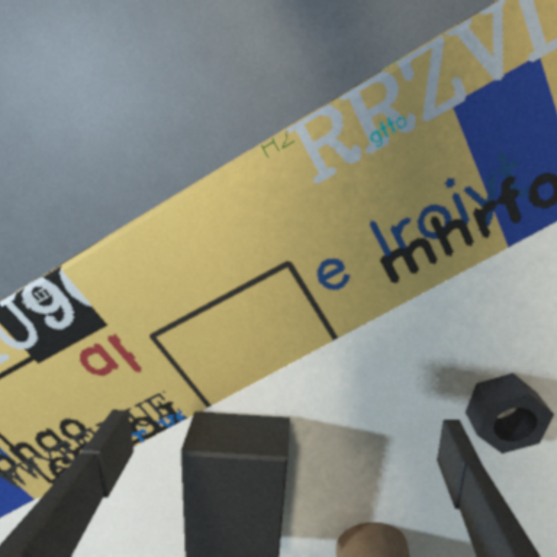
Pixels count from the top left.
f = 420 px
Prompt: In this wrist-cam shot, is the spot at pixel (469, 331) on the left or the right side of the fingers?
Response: Right.

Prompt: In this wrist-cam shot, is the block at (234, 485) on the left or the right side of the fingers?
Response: Left.

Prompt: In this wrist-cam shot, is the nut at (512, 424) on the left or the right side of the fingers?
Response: Right.

